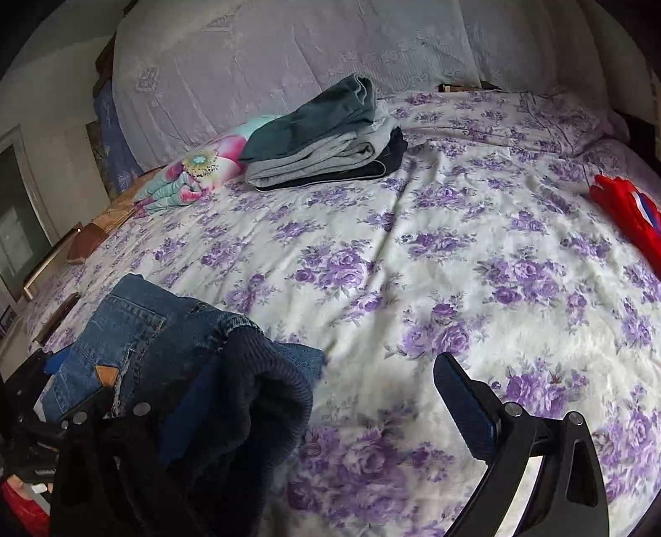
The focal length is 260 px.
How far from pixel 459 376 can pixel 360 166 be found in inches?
14.48

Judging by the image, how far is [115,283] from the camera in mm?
319

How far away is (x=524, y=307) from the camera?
0.139 metres

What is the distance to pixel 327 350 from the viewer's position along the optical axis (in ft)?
0.518

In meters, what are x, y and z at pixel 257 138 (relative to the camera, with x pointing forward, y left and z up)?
(0.439, 0.138, 0.249)

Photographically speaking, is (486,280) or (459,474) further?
(486,280)

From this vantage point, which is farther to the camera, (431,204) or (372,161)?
(372,161)

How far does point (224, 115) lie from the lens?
2.634ft

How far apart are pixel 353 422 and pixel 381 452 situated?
23 millimetres

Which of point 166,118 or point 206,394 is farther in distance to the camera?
point 166,118

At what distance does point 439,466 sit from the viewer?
0.284 ft

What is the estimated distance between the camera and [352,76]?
1.125 ft

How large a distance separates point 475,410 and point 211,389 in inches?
3.60

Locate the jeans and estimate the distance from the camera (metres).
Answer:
(131,333), 0.129 metres

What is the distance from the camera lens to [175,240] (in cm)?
39.6

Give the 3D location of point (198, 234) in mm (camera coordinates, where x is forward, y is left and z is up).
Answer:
(386, 216, 58)

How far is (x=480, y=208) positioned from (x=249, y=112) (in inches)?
33.64

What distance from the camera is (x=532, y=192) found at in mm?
255
